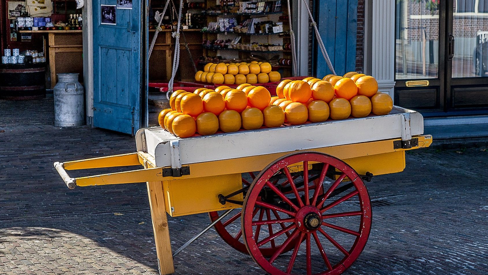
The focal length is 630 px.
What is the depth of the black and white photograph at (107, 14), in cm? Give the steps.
Edges: (108, 4), (108, 24)
Actual size: about 28.3 cm
Apparent size = 24 - 4 = 20 px
Depth = focal length * actual size / apparent size = 630 * 28.3 / 20 = 891.5 cm
